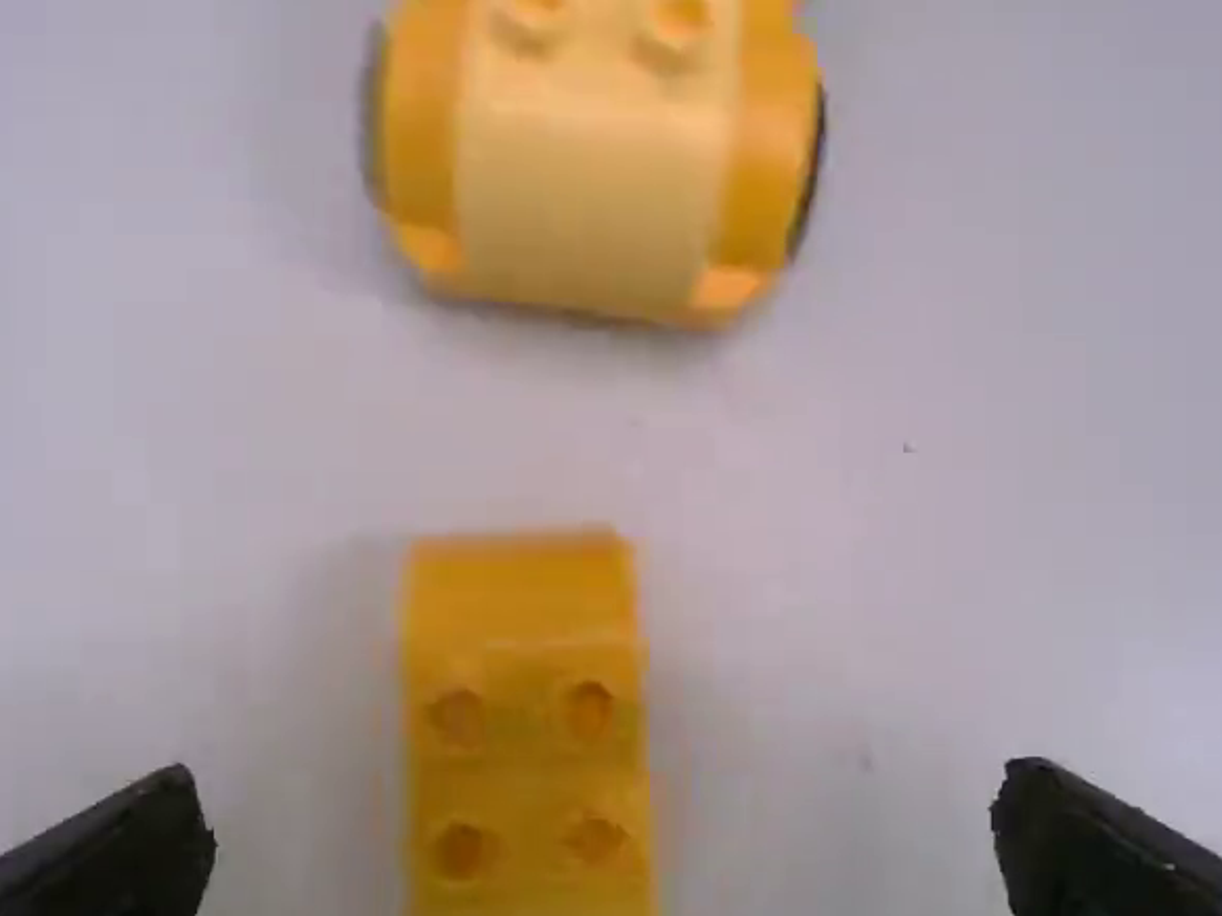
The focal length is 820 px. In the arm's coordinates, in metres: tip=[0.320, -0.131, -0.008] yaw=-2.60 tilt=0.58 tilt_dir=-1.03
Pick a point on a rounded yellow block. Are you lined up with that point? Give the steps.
Rounded yellow block: at (579, 156)
Going straight down, the gripper lands at: (604, 797)
Gap right in the picture ≈ -0.002 m
Gap up in the picture ≈ 0.076 m
Picture right, in the arm's axes = (cos(yaw), sin(yaw)) = (cos(-2.60), sin(-2.60)) = (-0.857, -0.516)
Picture up, in the arm's axes = (-sin(yaw), cos(yaw)) = (0.516, -0.857)
Move = gap right · picture right + gap up · picture up = -0.002 · (-0.857, -0.516) + 0.076 · (0.516, -0.857) = (0.041, -0.064) m
New position = tip + move = (0.320, -0.131) + (0.041, -0.064) = (0.361, -0.195) m
Distance to move = √(0.041² + (-0.064)²) = 0.076 m
Lined up (within 0.02 m)? 0.076 ≥ 0.02, so no
